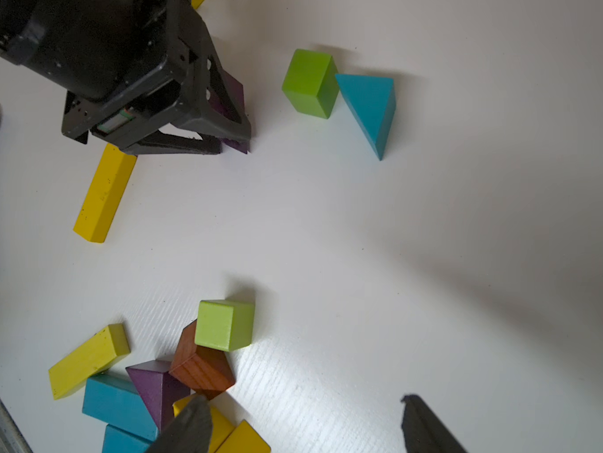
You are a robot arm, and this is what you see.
### How far do I need to slide sideways to line up with the green cube at (309,86) (inches)?
right: 0.3

### fingertips to the green cube at (309,86), forward component along the tool axis only (inches)? Number only.
6.7

### Going by the picture from the wrist, should the gripper shift up or shift down to point at the green cube at (309,86)?
up

